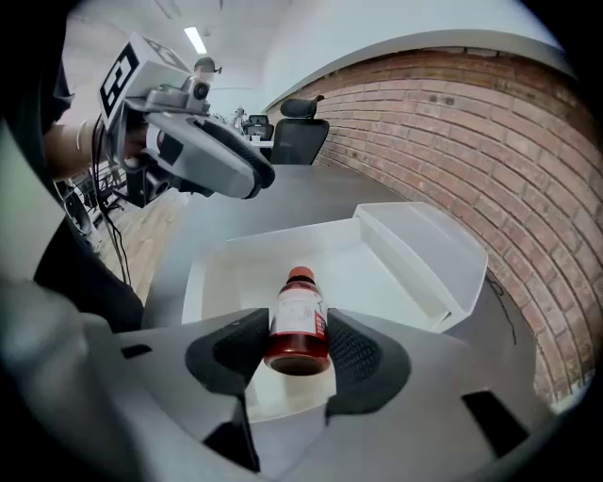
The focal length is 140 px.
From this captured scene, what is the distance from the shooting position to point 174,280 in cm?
17.4

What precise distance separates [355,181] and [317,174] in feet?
0.624

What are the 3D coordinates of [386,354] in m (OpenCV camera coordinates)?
(0.037, 0.049, 0.044)

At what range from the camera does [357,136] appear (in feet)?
2.419

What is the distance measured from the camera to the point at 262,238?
19.2cm

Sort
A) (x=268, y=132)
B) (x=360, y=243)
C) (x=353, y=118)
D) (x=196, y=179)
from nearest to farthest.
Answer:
(x=196, y=179), (x=360, y=243), (x=353, y=118), (x=268, y=132)

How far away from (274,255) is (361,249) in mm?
146

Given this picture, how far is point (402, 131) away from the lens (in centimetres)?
46.9

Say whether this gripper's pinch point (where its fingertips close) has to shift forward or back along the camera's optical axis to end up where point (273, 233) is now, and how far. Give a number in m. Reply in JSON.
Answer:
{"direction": "forward", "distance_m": 0.088}

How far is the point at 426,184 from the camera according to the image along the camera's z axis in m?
0.444

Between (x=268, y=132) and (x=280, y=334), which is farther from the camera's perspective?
(x=268, y=132)

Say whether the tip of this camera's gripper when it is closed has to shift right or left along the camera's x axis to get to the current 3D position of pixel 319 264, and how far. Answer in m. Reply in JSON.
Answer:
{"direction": "right", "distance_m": 0.038}

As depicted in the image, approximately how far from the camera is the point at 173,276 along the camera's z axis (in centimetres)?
17.9

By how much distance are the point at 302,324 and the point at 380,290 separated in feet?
0.464

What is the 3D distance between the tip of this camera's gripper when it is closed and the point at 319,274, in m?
0.098

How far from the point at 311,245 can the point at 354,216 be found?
0.282 ft

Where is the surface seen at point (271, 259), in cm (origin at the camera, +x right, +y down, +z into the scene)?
(-4.1, 3.0, 20.7)

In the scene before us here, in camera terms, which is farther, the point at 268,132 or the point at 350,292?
the point at 268,132

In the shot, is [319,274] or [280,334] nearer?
[280,334]

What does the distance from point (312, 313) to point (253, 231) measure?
0.222 meters

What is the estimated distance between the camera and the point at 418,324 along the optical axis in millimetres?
128

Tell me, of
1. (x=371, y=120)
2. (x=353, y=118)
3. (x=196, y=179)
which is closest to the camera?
(x=196, y=179)

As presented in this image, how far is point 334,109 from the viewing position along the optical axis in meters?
0.853

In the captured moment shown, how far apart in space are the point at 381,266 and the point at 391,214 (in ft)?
0.298

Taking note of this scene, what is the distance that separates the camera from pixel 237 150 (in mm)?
129

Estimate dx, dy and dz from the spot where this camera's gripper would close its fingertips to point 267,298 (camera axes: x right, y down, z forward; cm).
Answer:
(-3.3, 2.1, 6.1)

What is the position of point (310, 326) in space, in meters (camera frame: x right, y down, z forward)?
(0.008, 0.062, 0.091)
